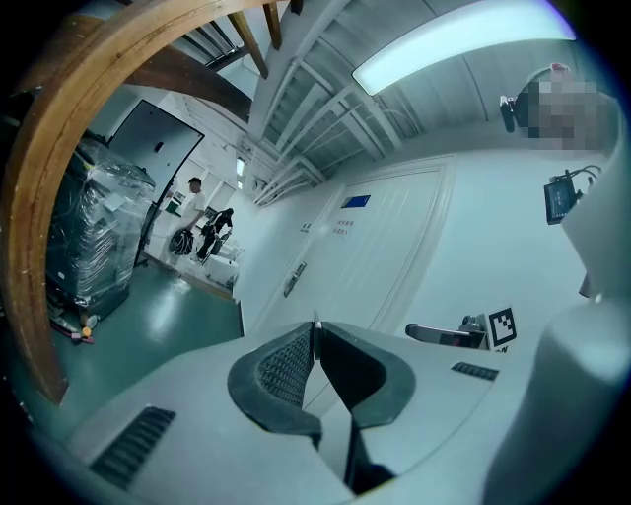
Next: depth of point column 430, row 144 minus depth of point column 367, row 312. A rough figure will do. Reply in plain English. My estimate is 160 mm.
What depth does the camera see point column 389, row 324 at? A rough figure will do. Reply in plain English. About 534 mm.
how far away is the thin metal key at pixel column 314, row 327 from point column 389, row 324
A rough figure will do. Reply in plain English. Straight line: 593 mm.
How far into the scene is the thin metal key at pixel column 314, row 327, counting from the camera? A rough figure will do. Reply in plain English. About 96 mm from the camera.
